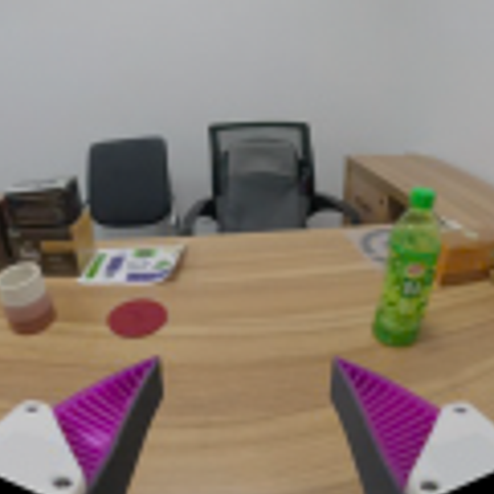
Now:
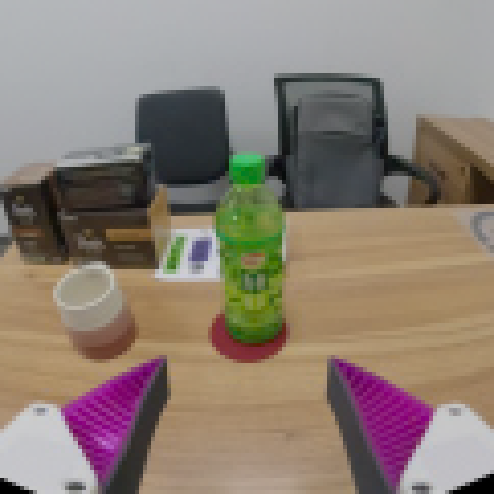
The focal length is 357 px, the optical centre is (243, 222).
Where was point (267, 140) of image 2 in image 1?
[203, 185]
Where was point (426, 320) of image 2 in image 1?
[289, 312]
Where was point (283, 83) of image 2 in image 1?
[217, 131]
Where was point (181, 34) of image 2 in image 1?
[131, 87]
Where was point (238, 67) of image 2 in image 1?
[182, 117]
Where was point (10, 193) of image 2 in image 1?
out of view
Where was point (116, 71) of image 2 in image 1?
[73, 120]
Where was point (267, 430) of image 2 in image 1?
hidden
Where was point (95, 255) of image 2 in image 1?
[34, 264]
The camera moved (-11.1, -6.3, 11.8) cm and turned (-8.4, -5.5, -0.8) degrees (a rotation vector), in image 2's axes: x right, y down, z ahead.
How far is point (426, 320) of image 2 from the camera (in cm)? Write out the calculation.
Match in image 1: (289, 312)
Lens distortion: too large to triangulate
Depth ≈ 38.4 cm
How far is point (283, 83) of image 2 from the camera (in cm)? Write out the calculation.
Match in image 1: (217, 131)
Lens distortion: too large to triangulate
Depth ≈ 122.1 cm
